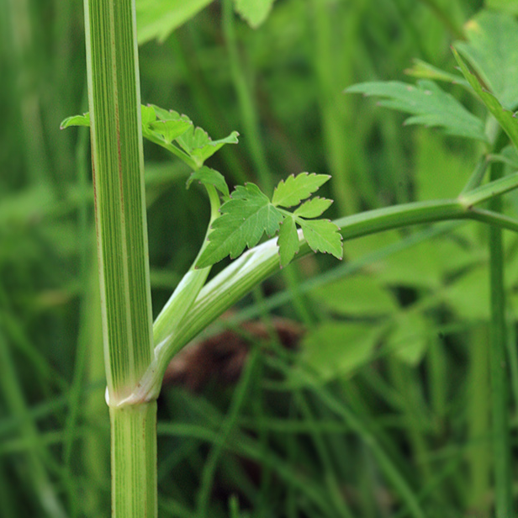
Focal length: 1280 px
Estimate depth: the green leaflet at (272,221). 26.8cm
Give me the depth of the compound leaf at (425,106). 30.5cm
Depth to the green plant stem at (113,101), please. 26.6cm
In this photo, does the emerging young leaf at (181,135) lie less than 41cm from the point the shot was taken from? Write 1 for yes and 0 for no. 1
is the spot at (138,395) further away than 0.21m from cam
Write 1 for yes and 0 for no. 1
